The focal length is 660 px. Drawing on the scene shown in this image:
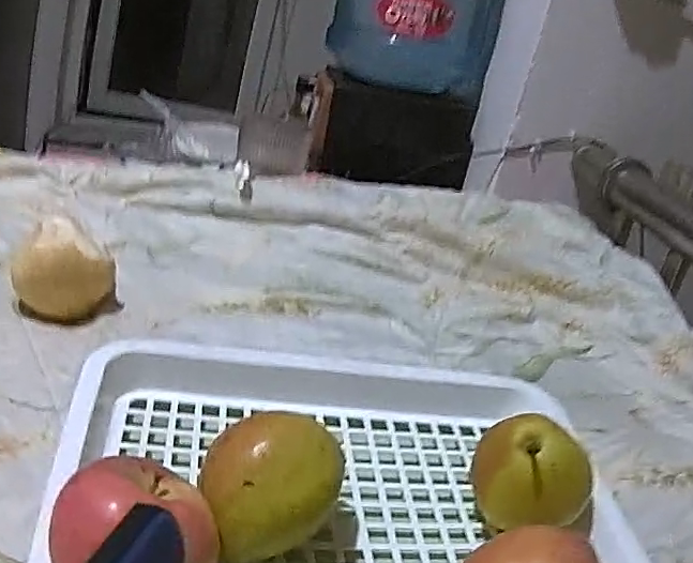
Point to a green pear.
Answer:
(530, 471)

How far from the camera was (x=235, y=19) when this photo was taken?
252.2 centimetres

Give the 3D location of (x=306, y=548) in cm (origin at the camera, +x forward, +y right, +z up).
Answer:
(32.3, -2.4, -13.7)

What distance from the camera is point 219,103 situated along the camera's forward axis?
8.843 feet

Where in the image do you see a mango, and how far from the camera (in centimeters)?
[272, 488], 28.8 centimeters

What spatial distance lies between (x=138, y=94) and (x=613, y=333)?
2.498m

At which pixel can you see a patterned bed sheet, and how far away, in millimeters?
[356,268], 634 millimeters

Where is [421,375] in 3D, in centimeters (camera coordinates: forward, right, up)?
(44.0, 5.0, -6.3)

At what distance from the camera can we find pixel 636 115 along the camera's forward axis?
911mm

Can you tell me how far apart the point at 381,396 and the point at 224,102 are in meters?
2.469

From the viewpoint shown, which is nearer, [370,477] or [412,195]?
[370,477]

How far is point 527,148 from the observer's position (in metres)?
0.923

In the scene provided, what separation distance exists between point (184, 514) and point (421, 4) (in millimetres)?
840

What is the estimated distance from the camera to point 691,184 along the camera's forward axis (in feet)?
3.204

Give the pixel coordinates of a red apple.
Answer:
(109,520)

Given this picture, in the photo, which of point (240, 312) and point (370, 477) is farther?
point (240, 312)

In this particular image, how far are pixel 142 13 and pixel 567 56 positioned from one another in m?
2.164

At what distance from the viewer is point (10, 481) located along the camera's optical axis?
315 millimetres

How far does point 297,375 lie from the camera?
0.423 meters

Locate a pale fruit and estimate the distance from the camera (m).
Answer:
(63,271), 0.455 m

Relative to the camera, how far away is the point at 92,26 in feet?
7.783

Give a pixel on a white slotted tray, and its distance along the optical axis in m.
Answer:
(292, 369), 0.421 m

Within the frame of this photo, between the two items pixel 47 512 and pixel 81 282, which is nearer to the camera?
pixel 47 512
